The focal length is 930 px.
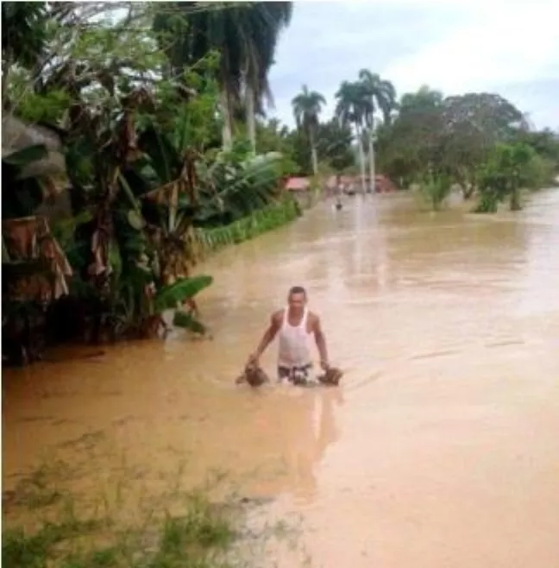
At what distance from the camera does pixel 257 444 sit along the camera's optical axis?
697 centimetres

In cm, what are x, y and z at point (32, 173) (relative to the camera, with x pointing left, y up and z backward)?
(187, 83, -707)

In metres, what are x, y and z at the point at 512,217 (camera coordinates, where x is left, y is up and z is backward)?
(-8.65, 2.48, -34.59)

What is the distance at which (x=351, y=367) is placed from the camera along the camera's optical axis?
32.1 feet

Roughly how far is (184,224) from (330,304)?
154 inches

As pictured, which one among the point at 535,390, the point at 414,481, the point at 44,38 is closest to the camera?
the point at 414,481

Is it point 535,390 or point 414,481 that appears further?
point 535,390

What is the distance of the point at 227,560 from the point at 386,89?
6433 centimetres

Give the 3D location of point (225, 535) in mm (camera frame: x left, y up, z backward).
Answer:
(279, -1304, -4836)

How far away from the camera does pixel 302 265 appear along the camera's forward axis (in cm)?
2069

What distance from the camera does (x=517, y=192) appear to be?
1526 inches

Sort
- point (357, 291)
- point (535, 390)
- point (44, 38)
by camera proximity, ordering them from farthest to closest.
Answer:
point (357, 291) → point (535, 390) → point (44, 38)

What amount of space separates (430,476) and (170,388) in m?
3.76

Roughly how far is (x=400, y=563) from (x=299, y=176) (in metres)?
53.0

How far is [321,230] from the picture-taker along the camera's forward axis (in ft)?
107

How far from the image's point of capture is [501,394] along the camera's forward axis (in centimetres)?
820

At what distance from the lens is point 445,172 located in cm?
4512

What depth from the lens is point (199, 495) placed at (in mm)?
5566

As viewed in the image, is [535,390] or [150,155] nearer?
[535,390]

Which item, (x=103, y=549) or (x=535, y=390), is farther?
(x=535, y=390)

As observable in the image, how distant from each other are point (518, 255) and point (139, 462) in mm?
15315

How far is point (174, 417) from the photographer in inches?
311

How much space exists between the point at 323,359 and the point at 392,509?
297 centimetres
